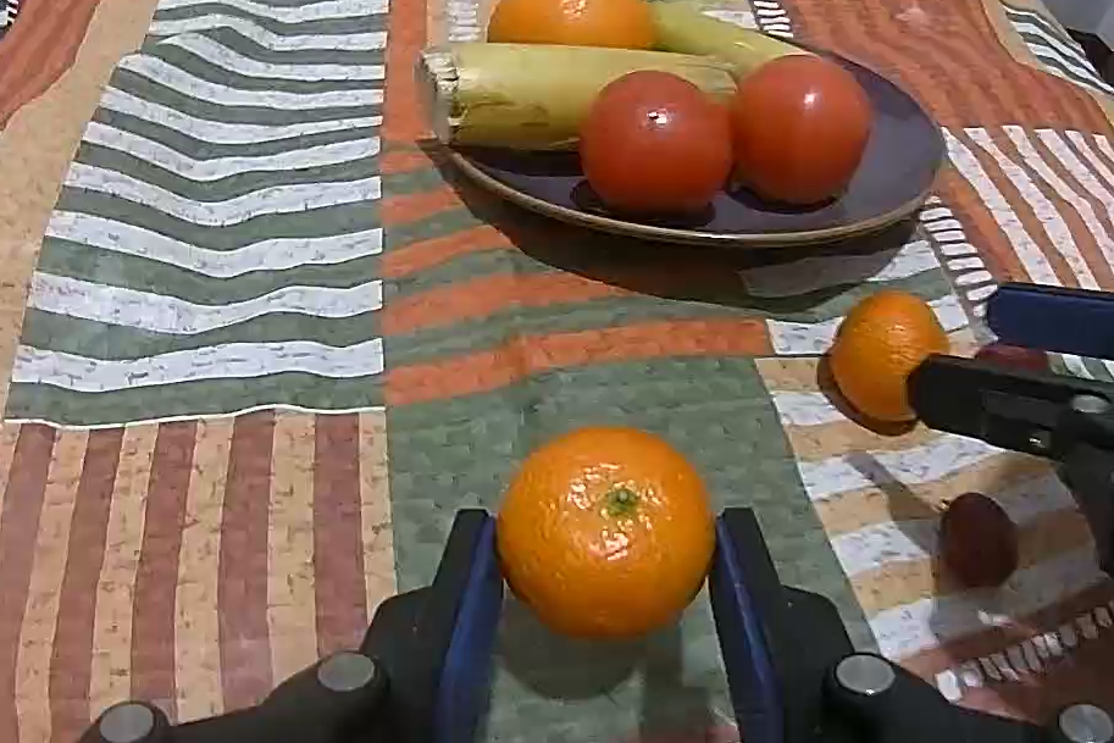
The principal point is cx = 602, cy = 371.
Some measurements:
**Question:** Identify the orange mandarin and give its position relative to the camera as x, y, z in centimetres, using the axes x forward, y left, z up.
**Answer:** (10.4, 0.1, -2.7)

